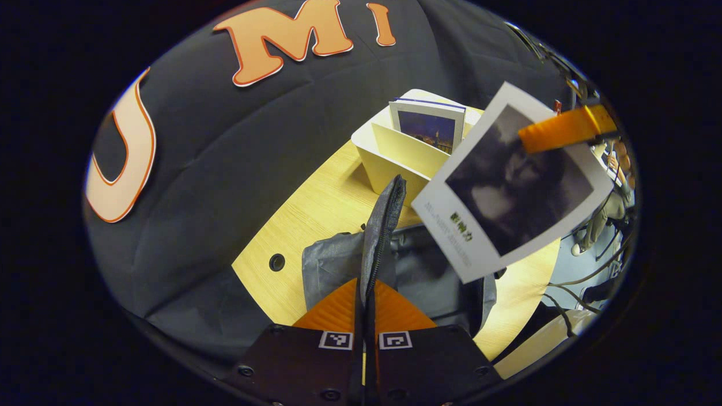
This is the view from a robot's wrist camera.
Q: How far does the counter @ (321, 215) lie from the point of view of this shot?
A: approx. 51.7cm
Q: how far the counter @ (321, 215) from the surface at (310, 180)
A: approx. 16.2cm
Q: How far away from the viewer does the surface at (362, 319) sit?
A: approx. 8.5cm
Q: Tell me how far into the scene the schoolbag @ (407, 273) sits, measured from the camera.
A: approx. 35.0cm
